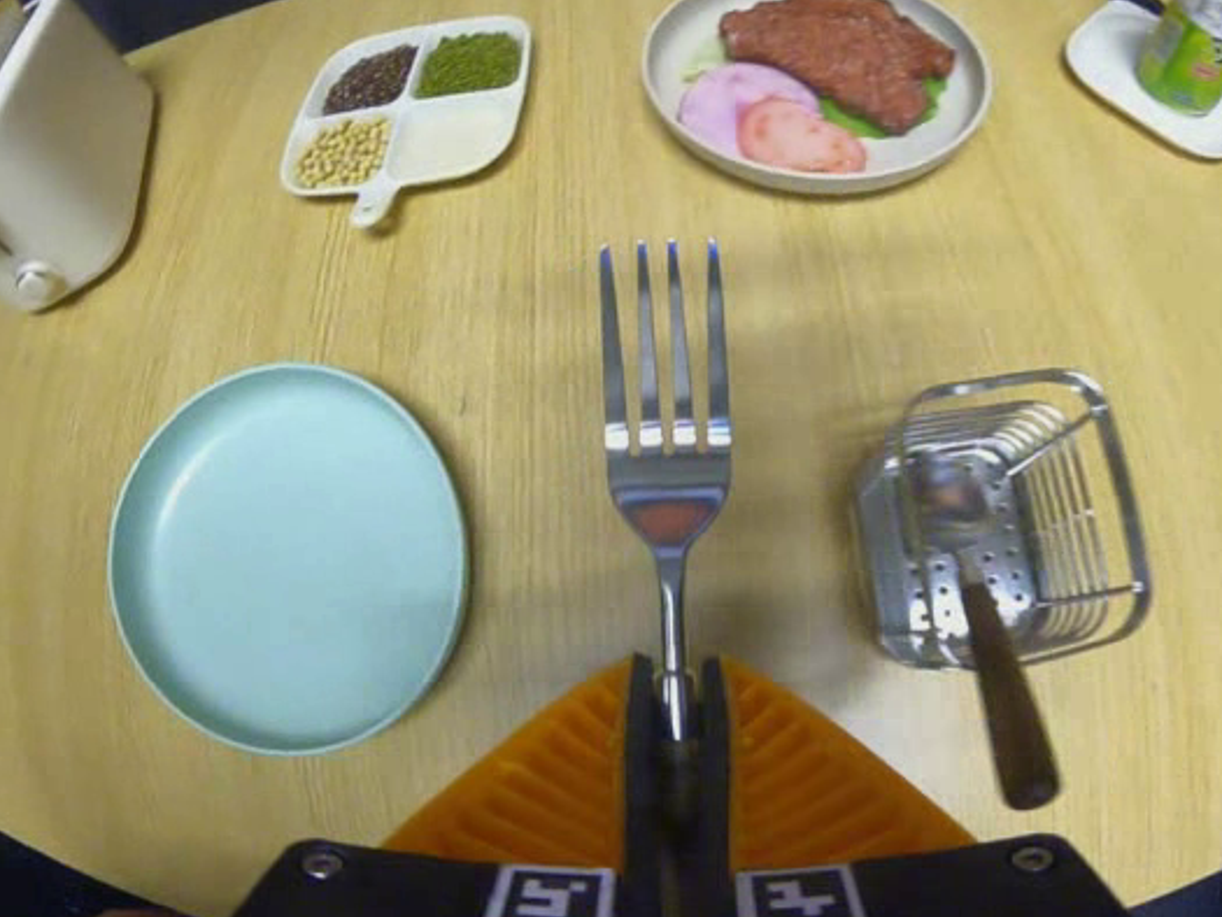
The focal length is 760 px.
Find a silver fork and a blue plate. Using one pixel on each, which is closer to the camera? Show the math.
Silver fork: at (697, 482), depth ≈ 15.1 cm
Blue plate: at (282, 517), depth ≈ 34.4 cm
Compare the depths: 15.1 < 34.4
Closer to the camera: silver fork
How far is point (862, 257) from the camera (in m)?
0.387
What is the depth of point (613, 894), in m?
0.062
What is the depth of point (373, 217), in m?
0.403
